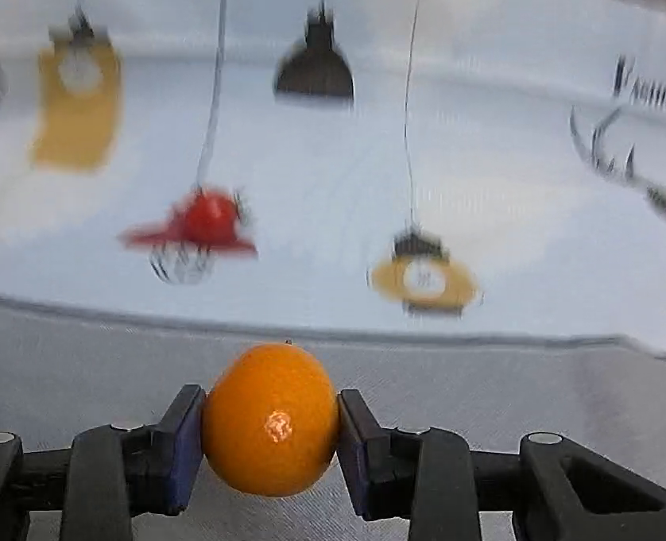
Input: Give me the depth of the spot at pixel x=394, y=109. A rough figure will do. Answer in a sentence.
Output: From the look of it, the spot at pixel x=394, y=109 is 427 millimeters from the camera.
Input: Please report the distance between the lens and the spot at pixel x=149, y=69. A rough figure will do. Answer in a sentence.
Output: The distance between the lens and the spot at pixel x=149, y=69 is 394 millimeters.
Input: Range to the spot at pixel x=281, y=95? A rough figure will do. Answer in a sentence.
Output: From the lens, the spot at pixel x=281, y=95 is about 419 millimeters away.
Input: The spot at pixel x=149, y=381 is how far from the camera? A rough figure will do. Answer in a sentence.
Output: The scene depth at the spot at pixel x=149, y=381 is 264 millimeters.
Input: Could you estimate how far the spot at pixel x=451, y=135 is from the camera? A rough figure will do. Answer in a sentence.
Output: Measured from the camera, the spot at pixel x=451, y=135 is 430 millimeters away.
